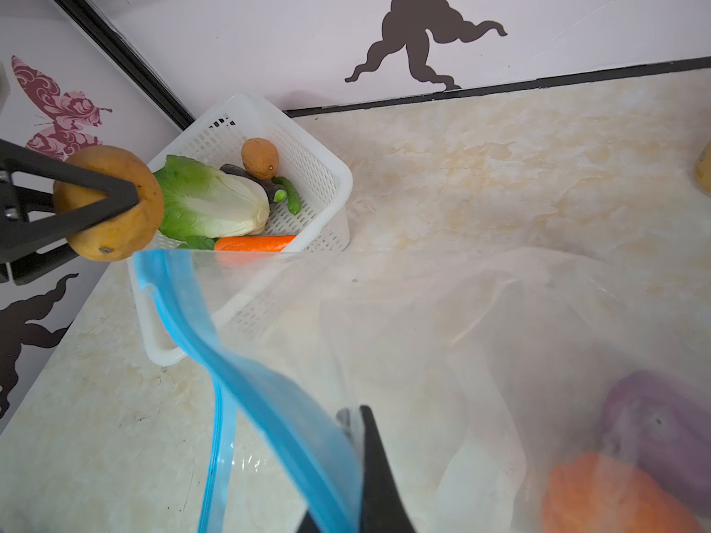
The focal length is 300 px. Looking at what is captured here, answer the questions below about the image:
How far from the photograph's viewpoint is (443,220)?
1.177ft

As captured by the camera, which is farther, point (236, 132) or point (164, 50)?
point (164, 50)

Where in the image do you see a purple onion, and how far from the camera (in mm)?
(687,443), 206 mm

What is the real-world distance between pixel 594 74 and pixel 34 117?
89.7cm

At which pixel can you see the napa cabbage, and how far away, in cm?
[207, 203], 40.7 cm

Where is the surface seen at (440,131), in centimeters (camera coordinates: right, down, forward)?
(12.1, -18.2, 42.1)

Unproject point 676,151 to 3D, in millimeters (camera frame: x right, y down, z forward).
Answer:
(320, -108, 296)

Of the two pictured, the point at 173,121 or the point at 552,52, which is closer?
the point at 552,52

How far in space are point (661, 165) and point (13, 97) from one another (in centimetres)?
92.5

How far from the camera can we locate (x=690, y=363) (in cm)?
23.1

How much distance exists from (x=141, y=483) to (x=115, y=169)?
13.65 inches

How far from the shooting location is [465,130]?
405mm

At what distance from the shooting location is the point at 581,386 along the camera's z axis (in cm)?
24.9

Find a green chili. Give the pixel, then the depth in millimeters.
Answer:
[291,196], 438 millimeters

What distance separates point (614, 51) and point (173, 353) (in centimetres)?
60.8

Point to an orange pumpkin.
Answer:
(609, 499)

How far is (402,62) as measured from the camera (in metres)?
0.466

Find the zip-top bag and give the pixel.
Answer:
(447, 345)

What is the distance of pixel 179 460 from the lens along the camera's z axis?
1.163 ft

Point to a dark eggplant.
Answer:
(242, 176)

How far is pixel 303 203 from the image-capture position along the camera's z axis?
0.455 meters

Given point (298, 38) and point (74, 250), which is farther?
point (298, 38)

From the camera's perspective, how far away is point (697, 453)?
0.202 meters
